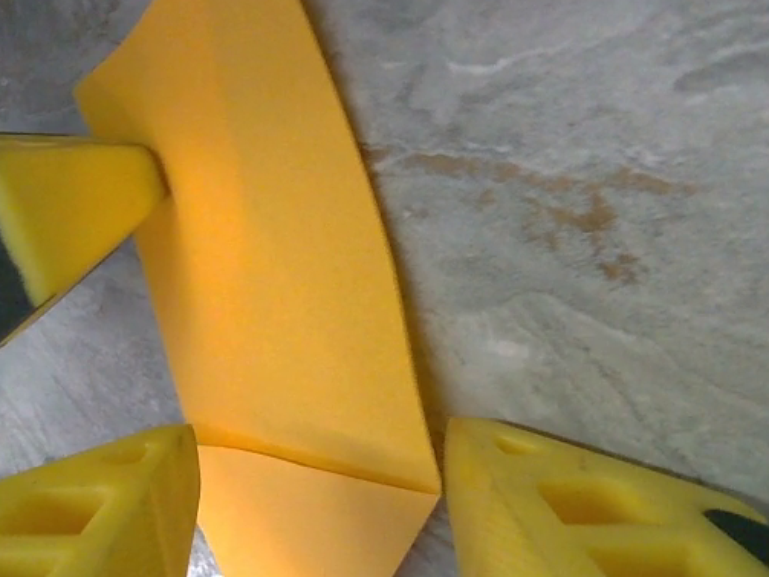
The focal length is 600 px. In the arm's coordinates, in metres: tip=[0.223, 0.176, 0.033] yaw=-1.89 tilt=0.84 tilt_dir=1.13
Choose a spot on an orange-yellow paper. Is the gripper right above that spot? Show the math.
Orange-yellow paper: at (268, 256)
Going straight down, the gripper lands at: (396, 400)
Offset right in the image ≈ -0.033 m
Offset up in the image ≈ 0.018 m
Image right, in the arm's axes = (cos(yaw), sin(yaw)) = (cos(-1.89), sin(-1.89)) = (-0.314, -0.949)
Image up, in the arm's axes = (-sin(yaw), cos(yaw)) = (0.949, -0.314)
Move = offset right × image right + offset up × image up = -0.033 × (-0.314, -0.949) + 0.018 × (0.949, -0.314) = (0.027, 0.026) m
New position = tip + move = (0.223, 0.176) + (0.027, 0.026) = (0.250, 0.202) m
Distance to move = √(0.027² + 0.026²) = 0.037 m
Lined up (within 0.02 m)? 0.037 ≥ 0.02, so no
